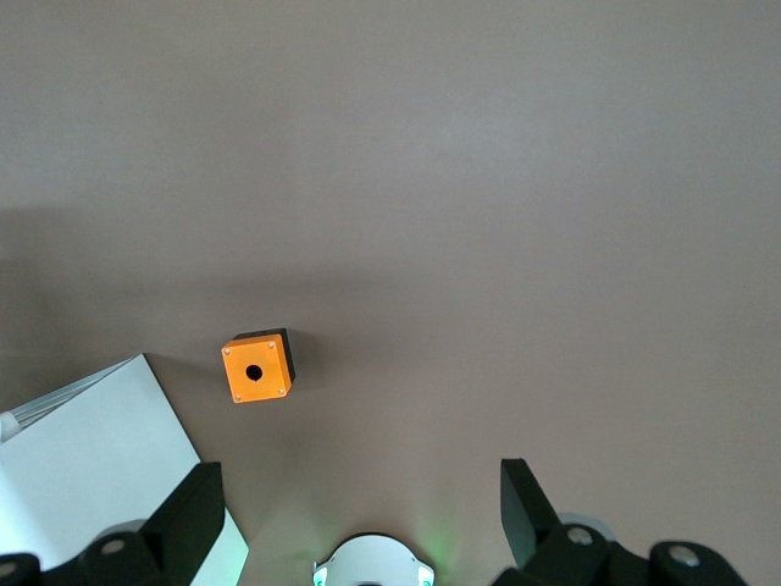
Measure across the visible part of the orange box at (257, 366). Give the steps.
Actual size ≈ 8.4 cm
Edges: (226, 372), (291, 360)
Apparent size = √((291 - 226)² + (372 - 360)²) = 66 px
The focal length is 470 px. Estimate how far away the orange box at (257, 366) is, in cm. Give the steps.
Distance from the camera = focal length · actual size / apparent size = 470 · 8.4 / 66 = 59.8 cm
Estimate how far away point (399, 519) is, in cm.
72.6
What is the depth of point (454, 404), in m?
0.683
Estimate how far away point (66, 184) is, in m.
0.622
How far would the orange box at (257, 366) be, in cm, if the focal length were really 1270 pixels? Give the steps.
Distance from the camera = focal length · actual size / apparent size = 1270 · 8.4 / 66 = 161.6 cm
